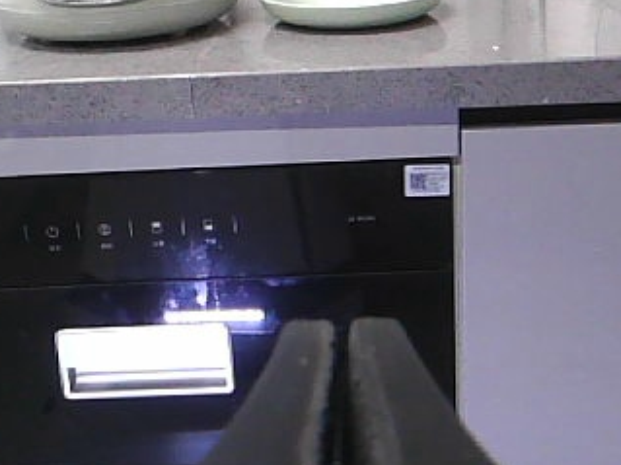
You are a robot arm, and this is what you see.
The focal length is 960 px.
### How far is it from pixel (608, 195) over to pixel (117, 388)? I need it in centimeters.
49.5 centimeters.

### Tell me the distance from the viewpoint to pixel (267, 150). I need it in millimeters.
845 millimeters.

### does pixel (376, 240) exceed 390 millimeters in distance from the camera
Yes.

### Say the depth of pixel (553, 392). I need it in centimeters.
93.2 centimeters.

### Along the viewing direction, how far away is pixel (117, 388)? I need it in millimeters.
955 millimeters.

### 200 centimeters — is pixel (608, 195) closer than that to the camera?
Yes.

